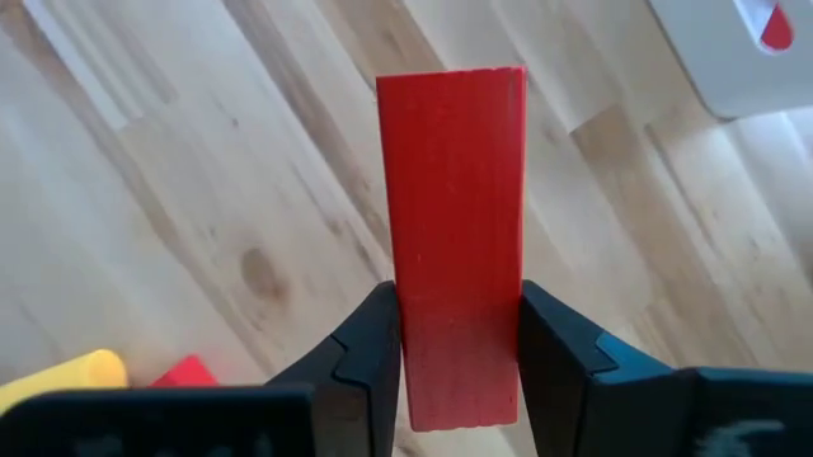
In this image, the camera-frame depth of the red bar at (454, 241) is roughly 8.8 centimetres.
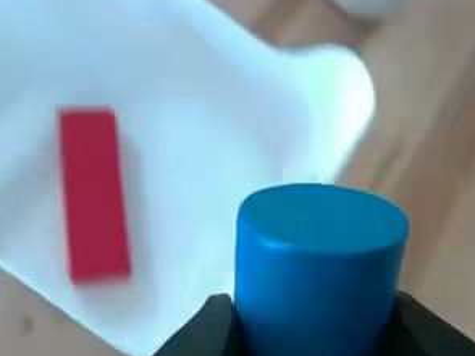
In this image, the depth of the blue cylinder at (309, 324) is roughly 9.0 centimetres.
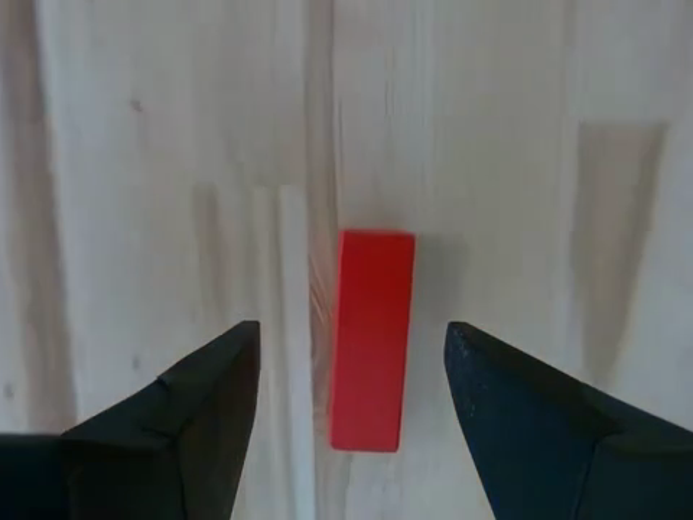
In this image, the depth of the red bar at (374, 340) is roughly 14.1 centimetres.
